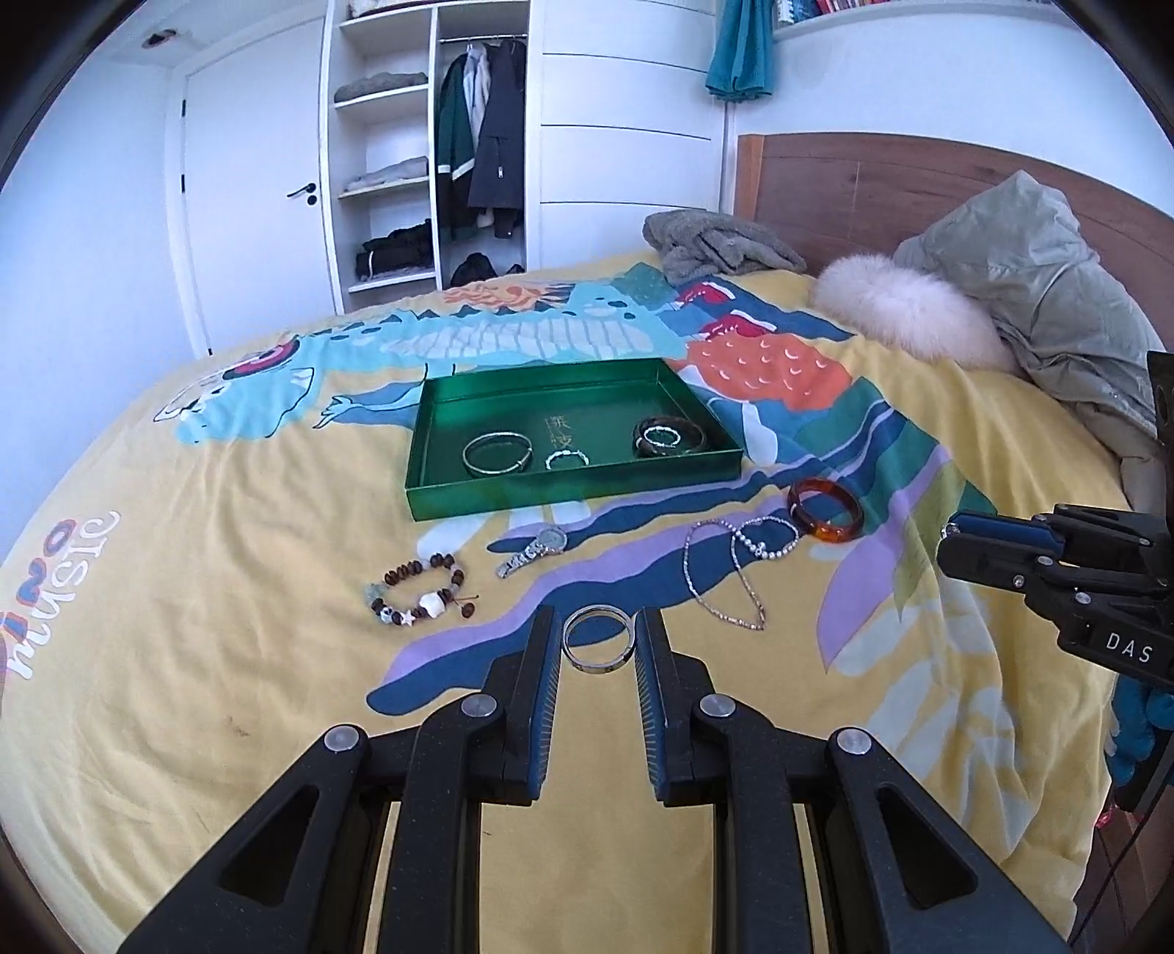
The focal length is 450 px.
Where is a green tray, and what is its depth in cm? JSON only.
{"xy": [593, 402], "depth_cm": 52.7}
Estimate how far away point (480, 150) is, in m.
1.169
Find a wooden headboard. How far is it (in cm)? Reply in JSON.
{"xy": [837, 194], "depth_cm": 82.1}
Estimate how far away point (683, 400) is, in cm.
51.0
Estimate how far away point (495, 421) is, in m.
0.487
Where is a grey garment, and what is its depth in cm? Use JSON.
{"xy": [698, 243], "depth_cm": 81.6}
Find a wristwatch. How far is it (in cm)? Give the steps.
Pixel: (552, 541)
Edge pixels: (505, 561), (565, 533)
Apparent size = sqrt((565 - 505)^2 + (561 - 533)^2) = 66 px
Real size ≈ 5.1 cm
Distance = focal length * real size / apparent size = 450 * 5.1 / 66 = 34.8 cm
